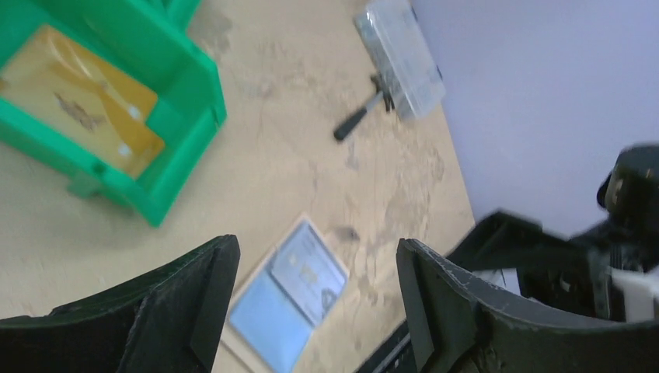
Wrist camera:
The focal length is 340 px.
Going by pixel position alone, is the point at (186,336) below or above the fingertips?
below
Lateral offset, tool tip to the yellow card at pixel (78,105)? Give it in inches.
7 inches to the left
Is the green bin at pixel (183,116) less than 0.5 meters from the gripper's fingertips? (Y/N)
Y
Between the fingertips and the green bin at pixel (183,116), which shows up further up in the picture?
the green bin at pixel (183,116)
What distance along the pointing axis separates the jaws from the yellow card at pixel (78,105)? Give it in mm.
133 millimeters
